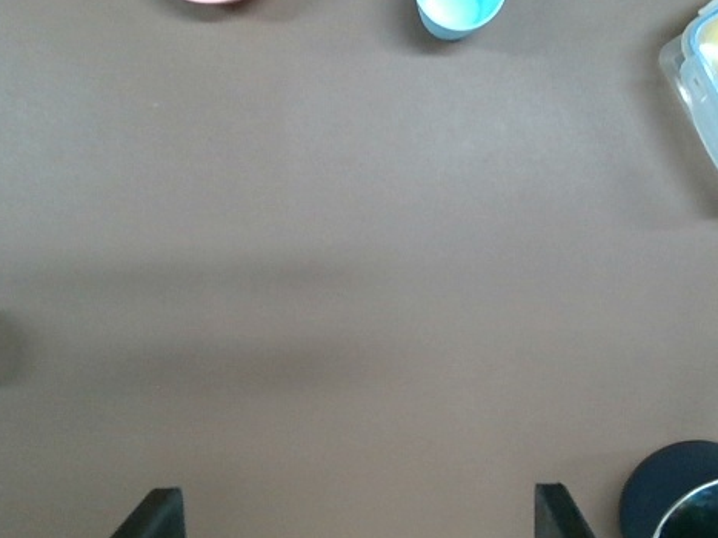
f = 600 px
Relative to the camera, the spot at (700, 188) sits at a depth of 55.5 centimetres.
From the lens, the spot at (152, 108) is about 57.0 centimetres away.
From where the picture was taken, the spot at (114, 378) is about 61.2 centimetres away.
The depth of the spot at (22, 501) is 63.7 centimetres.
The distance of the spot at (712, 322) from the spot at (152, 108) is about 58.5 centimetres.
